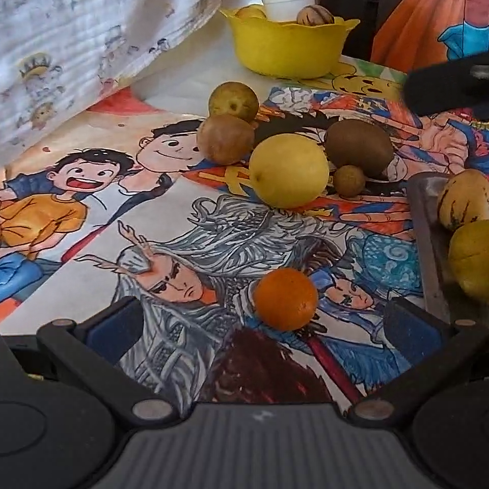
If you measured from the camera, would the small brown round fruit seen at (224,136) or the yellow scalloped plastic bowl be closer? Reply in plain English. Of the yellow scalloped plastic bowl and the small brown round fruit seen at (224,136), the one nearer the lens is the small brown round fruit.
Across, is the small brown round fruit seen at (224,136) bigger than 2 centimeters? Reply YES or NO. YES
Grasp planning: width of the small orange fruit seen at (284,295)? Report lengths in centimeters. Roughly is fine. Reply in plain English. The small orange fruit seen at (284,295) measures 3 centimeters across.
